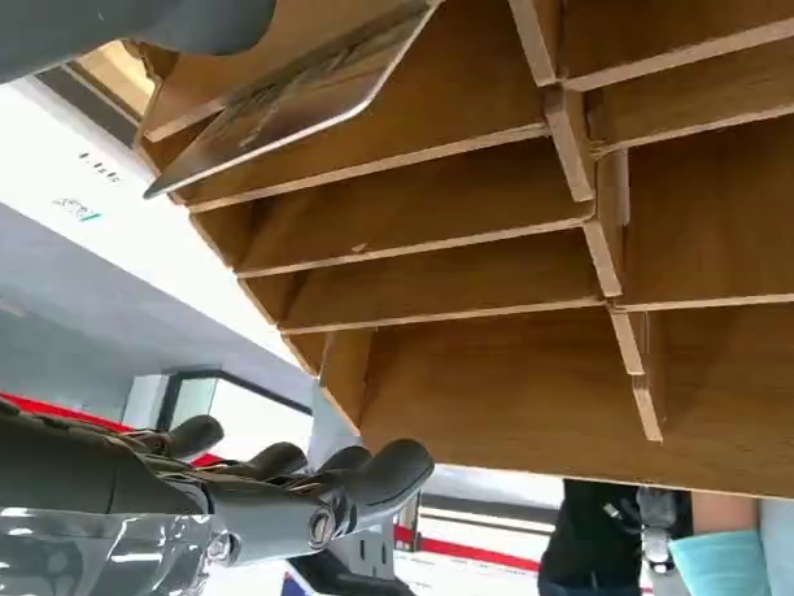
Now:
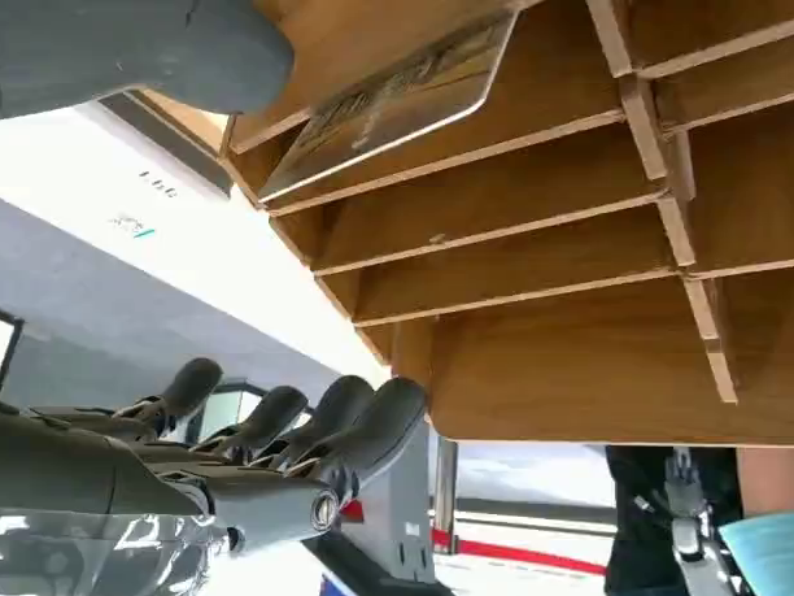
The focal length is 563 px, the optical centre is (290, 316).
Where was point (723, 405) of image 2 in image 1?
[648, 443]
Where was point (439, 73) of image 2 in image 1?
[343, 68]
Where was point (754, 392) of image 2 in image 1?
[680, 431]
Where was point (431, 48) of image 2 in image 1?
[345, 40]
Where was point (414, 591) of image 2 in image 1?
[373, 587]
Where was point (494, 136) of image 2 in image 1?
[415, 143]
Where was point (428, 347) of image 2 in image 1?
[364, 358]
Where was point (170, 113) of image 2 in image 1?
[115, 91]
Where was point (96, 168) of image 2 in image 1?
[33, 146]
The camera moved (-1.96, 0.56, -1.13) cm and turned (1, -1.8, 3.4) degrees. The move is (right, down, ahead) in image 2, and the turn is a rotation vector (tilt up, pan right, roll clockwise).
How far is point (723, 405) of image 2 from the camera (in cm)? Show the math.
In image 1: (648, 443)
Lens distortion: small
With the camera's turn undone = (648, 443) rotated by (-1, 1.8, -3.4) degrees = (682, 434)
Parallax in x = 682 - 723 = -41 px
Pixels from centre = 682 - 290 = 392 px
Depth = (focal length * move right - pixels from centre * move ahead) / parallax = (563 * (-1.96) - 392 * (-1.13)) / (-41) = (-1103.48 - (-442.96)) / (-41) = -660.52 / (-41) = 16.1 cm
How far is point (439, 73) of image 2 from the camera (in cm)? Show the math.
In image 1: (343, 68)
Lens distortion: small
With the camera's turn undone = (343, 68) rotated by (-1, 1.8, -3.4) degrees = (346, 76)
Parallax in x = 346 - 439 = -93 px
Pixels from centre = 346 - 290 = 56 px
Depth = (focal length * move right - pixels from centre * move ahead) / parallax = (563 * (-1.96) - 56 * (-1.13)) / (-93) = (-1103.48 - (-63.28)) / (-93) = -1040.2 / (-93) = 11.2 cm
